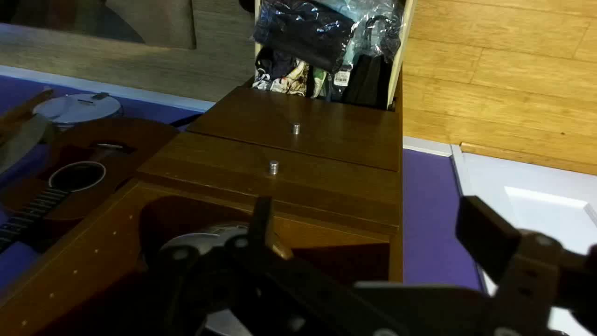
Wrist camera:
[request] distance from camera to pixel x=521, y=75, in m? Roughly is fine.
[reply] Roughly 1.24 m.
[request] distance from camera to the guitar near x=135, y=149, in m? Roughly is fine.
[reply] Roughly 0.94 m.
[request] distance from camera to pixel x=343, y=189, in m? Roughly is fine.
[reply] Roughly 0.45 m.
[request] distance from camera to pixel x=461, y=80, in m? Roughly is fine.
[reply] Roughly 1.30 m.
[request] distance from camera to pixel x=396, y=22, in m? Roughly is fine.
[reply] Roughly 0.65 m.
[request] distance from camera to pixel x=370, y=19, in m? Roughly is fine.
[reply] Roughly 0.65 m.
